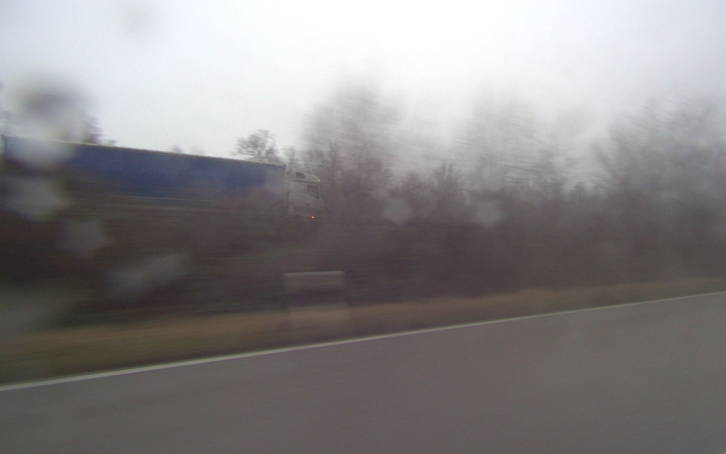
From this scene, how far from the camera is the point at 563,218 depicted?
18.4m

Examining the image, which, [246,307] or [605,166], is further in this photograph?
[605,166]

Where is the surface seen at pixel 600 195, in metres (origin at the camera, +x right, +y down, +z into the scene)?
(12.00, -1.51, 20.03)

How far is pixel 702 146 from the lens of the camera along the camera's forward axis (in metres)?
21.4

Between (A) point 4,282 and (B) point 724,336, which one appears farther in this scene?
(A) point 4,282

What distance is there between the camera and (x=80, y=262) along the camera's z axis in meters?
8.33

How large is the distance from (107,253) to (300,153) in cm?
942

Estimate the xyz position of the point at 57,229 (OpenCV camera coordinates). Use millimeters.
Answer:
(-6535, 50, 8601)

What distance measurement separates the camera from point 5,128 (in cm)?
1874

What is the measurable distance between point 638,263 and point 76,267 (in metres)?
23.1

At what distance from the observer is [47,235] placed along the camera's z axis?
8.26 meters

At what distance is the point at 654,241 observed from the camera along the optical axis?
787 inches

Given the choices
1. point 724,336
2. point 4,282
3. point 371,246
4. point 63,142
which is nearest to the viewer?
point 724,336

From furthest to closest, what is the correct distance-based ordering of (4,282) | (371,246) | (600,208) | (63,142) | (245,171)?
(245,171) → (63,142) → (600,208) → (371,246) → (4,282)

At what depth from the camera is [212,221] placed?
10.6 meters

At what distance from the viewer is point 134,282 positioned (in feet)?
29.0

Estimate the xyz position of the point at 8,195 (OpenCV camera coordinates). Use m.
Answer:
(-7.32, -0.61, 8.32)

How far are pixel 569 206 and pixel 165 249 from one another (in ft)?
53.0

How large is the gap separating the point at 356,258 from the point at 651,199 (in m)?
18.0

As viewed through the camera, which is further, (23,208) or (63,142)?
(63,142)

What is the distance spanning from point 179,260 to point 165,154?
15.0 metres

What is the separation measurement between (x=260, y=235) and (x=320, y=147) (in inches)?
172

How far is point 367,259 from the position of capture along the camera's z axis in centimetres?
1126
